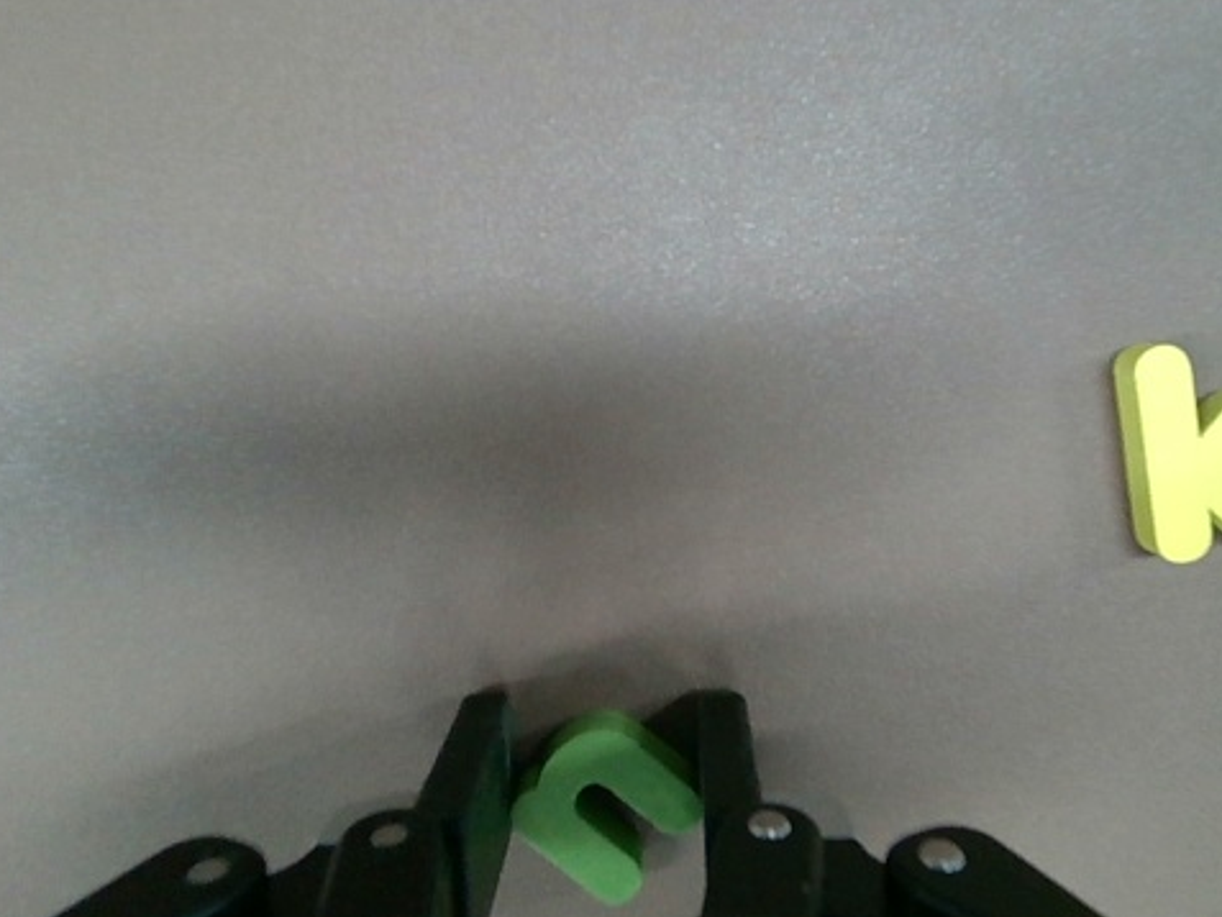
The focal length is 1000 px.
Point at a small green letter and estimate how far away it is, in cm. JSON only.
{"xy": [570, 820], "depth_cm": 14.9}
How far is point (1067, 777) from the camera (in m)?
0.158
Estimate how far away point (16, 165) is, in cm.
14.8
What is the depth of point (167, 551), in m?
0.153
